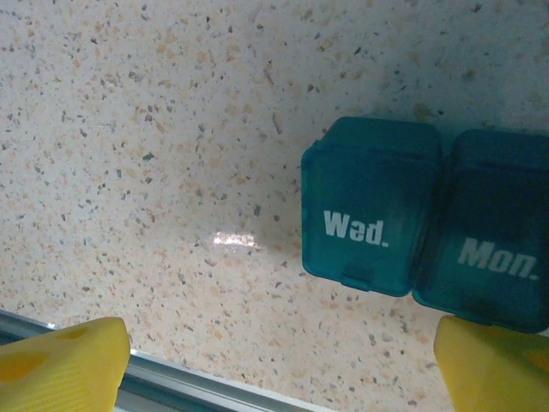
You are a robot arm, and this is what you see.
which farther the metal rail seen at (197,382) or the dark-teal pill box seen at (412,219):
the metal rail
which farther the spot at (38,251) or the spot at (90,334):
the spot at (38,251)
which farther the spot at (212,122) or the spot at (396,154):
the spot at (212,122)
which farther the spot at (84,347) or the spot at (250,139):
the spot at (250,139)
direct distance the dark-teal pill box seen at (412,219)–the metal rail seen at (197,382):
12.9 cm
depth reading for the spot at (359,51):
8.8 cm
d(the spot at (212,122), the spot at (359,51)):
5.1 cm
